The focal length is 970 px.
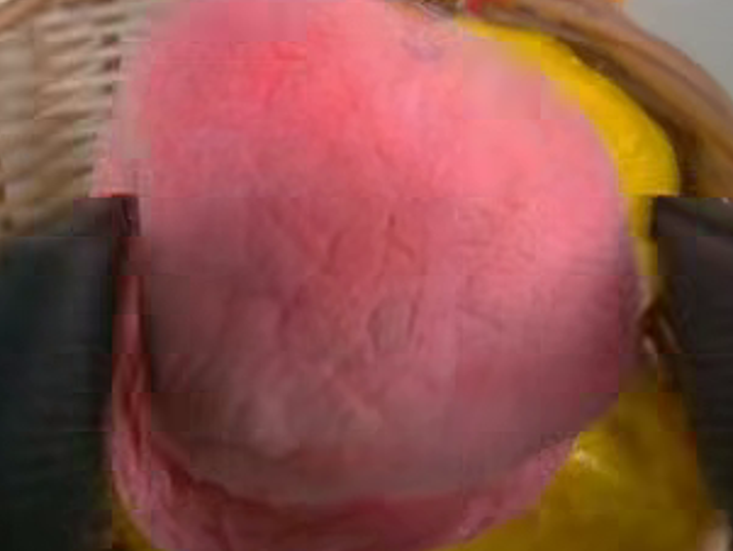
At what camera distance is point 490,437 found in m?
0.09

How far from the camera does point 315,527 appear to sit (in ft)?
0.34

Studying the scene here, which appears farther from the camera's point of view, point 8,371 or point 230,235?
point 230,235

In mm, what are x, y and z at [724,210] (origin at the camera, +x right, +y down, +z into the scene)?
(33, -6, 91)

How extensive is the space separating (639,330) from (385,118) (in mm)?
36

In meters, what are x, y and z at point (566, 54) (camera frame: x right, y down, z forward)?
(0.041, -0.046, 0.197)

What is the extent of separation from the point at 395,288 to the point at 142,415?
30 mm

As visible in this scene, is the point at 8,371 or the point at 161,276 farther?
the point at 161,276

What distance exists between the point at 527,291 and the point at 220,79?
0.04 m

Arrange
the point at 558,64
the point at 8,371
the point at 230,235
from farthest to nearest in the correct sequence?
the point at 558,64, the point at 230,235, the point at 8,371

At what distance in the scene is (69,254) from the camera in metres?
0.08

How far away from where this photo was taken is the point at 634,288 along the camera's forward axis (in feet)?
0.34

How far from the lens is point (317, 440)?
0.09 meters

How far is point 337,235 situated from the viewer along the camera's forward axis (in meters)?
0.09

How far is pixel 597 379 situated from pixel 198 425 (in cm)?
3.9

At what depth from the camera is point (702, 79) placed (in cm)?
18.7

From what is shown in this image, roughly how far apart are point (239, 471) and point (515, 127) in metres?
0.04

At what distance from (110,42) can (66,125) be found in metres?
0.02

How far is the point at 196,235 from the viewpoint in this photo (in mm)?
95

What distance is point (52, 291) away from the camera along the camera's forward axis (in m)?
0.08

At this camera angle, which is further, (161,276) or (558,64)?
(558,64)

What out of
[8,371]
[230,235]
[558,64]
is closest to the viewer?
[8,371]

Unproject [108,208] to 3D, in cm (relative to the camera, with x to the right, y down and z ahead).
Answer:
(-2.6, -0.7, 9.6)
